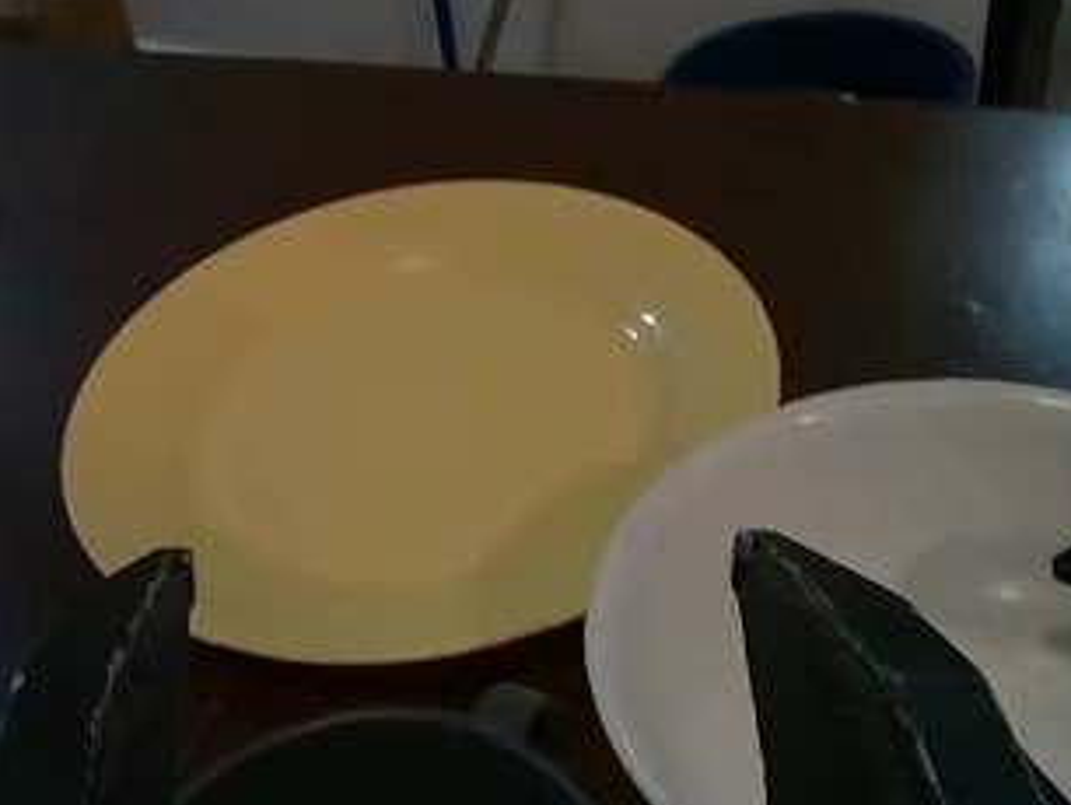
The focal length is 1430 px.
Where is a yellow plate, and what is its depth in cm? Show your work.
Pixel: (393, 411)
Opposite edges: (68, 510), (771, 334)
Size in the image = sqrt((771 - 68)^2 + (510 - 334)^2) = 725 px
True size ≈ 21.2 cm
Depth = focal length * true size / size in the image = 1430 * 21.2 / 725 = 41.8 cm
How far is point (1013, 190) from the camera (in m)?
0.470
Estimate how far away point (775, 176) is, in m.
0.502
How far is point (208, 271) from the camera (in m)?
0.489
